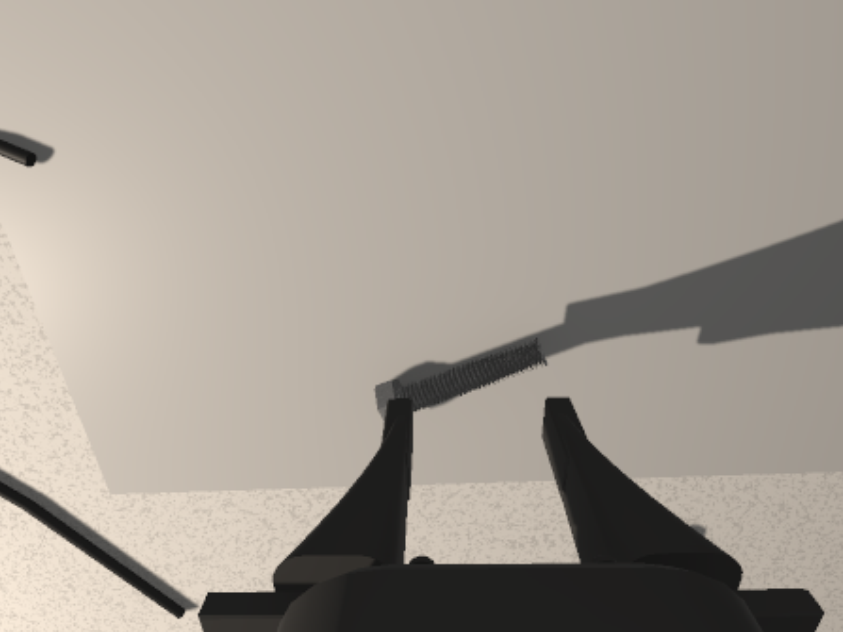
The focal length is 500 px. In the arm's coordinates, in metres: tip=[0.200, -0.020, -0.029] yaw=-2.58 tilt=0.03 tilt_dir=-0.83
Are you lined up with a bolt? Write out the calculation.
Bolt: at (461, 378)
Spot straight below the gripper: (472, 375)
Gap right in the image ≈ -0.004 m
Gap up in the image ≈ -0.001 m
Image right, in the arm's axes = (cos(yaw), sin(yaw)) = (cos(-2.58), sin(-2.58)) = (-0.846, -0.533)
Image up, in the arm's axes = (-sin(yaw), cos(yaw)) = (0.533, -0.846)
Move = gap right · image right + gap up · image up = -0.004 · (-0.846, -0.533) + (-0.001) · (0.533, -0.846) = (0.003, 0.003) m
Goal = tip + move = (0.200, -0.020) + (0.003, 0.003) = (0.203, -0.017) m
Length of the move = √(0.003² + 0.003²) = 0.004 m
Lined up (within 0.02 m)? 0.004 < 0.02, so yes
